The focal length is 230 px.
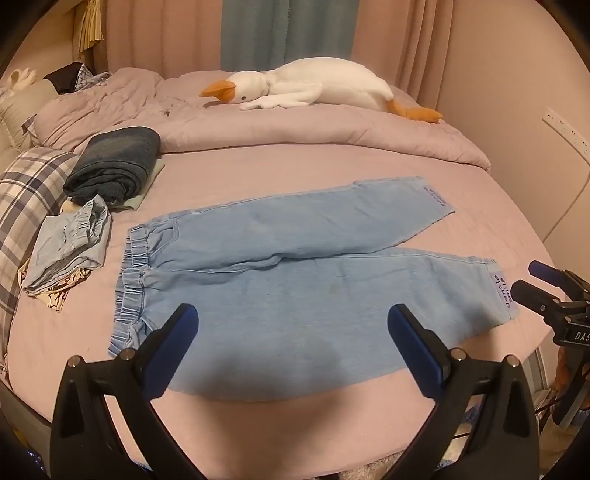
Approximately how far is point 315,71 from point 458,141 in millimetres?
564

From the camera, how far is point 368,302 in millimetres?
282

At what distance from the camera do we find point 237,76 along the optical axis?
605mm

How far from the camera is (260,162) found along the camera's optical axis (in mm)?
491

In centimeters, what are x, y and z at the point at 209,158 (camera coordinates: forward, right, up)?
(49.7, -21.5, 20.3)

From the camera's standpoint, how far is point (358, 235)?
0.353 meters

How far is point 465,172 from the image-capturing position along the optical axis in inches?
22.86

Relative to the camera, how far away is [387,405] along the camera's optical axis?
0.637ft

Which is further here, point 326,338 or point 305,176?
point 305,176

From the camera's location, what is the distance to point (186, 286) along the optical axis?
0.259m

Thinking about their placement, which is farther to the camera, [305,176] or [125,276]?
[305,176]

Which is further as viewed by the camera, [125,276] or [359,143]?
[359,143]

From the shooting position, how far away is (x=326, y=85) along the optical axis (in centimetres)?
59.3

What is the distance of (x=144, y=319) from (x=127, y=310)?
0.110 ft

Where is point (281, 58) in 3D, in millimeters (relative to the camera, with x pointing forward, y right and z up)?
(894, -81, 955)

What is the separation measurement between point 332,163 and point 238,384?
47.8cm

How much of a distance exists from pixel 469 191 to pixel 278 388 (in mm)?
677

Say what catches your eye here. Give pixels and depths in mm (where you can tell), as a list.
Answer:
- white plush goose [313, 89]: 592 mm
- folded dark garment [114, 166]: 317 mm
- plaid pillow [26, 199]
- rumpled duvet [295, 129]: 531 mm
- crumpled pale blue garment [70, 247]
